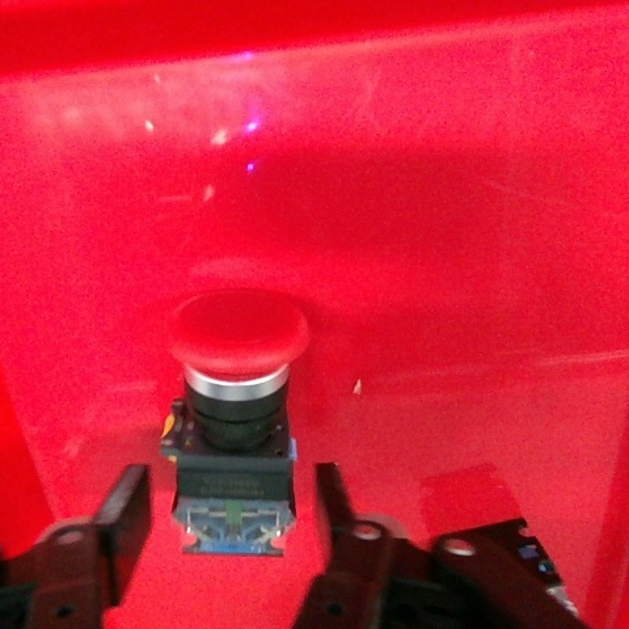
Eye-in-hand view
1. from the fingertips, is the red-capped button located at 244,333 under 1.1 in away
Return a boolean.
false
